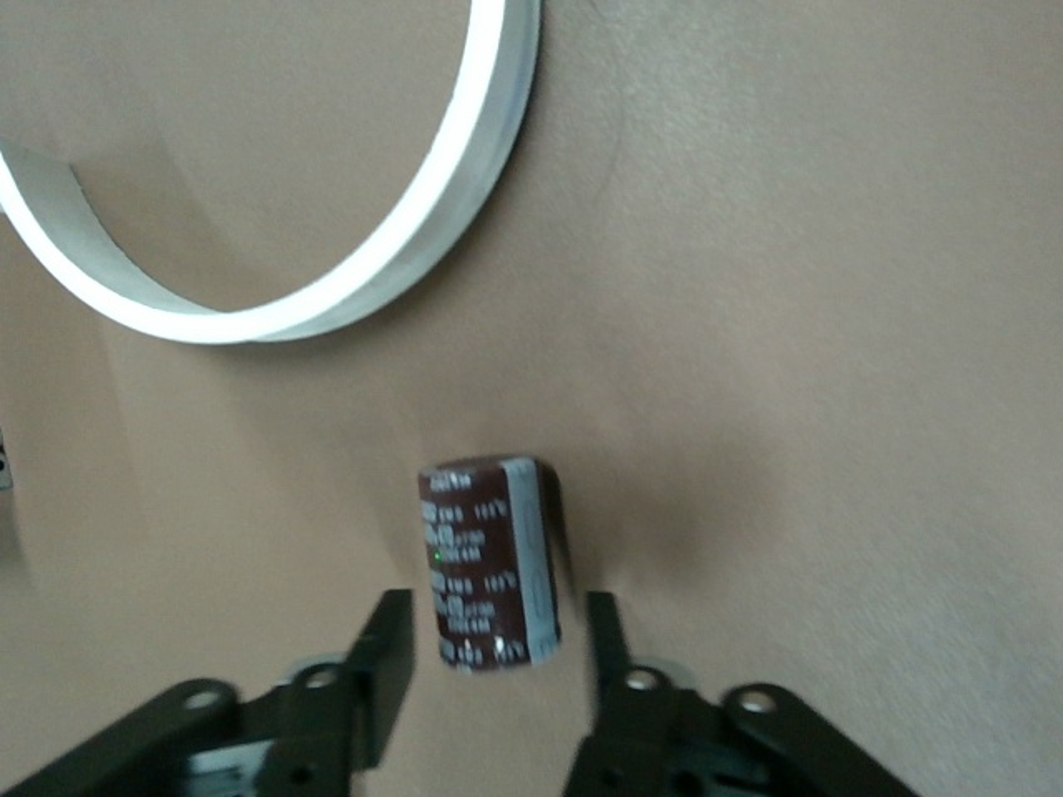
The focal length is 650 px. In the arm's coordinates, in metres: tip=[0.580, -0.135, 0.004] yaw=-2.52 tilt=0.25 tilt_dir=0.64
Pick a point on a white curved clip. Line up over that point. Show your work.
White curved clip: pixel (42, 198)
Spot straight below the gripper: (496, 648)
Gap right in the image ≈ -0.132 m
Gap up in the image ≈ 0.122 m
Image right, in the arm's axes = (cos(yaw), sin(yaw)) = (cos(-2.52), sin(-2.52)) = (-0.813, -0.582)
Image up, in the arm's axes = (-sin(yaw), cos(yaw)) = (0.582, -0.813)
Move = gap right × image right + gap up × image up = -0.132 × (-0.813, -0.582) + 0.122 × (0.582, -0.813) = (0.178, -0.022) m
Goal = tip + move = (0.580, -0.135) + (0.178, -0.022) = (0.758, -0.157) m
Distance to move = √(0.178² + (-0.022)²) = 0.179 m
Lined up before the move (within 0.02 m)? 0.179 ≥ 0.02, so no
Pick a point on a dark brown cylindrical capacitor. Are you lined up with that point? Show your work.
Dark brown cylindrical capacitor: pixel (485, 505)
Spot straight below the gripper: (496, 648)
Gap right in the image ≈ 0.004 m
Gap up in the image ≈ 0.041 m
Image right, in the arm's axes = (cos(yaw), sin(yaw)) = (cos(-2.52), sin(-2.52)) = (-0.813, -0.582)
Image up, in the arm's axes = (-sin(yaw), cos(yaw)) = (0.582, -0.813)
Move = gap right × image right + gap up × image up = 0.004 × (-0.813, -0.582) + 0.041 × (0.582, -0.813) = (0.021, -0.036) m
Goal = tip + move = (0.580, -0.135) + (0.021, -0.036) = (0.601, -0.171) m
Distance to move = √(0.021² + (-0.036)²) = 0.042 m
Lined up (within 0.02 m)? 0.042 ≥ 0.02, so no
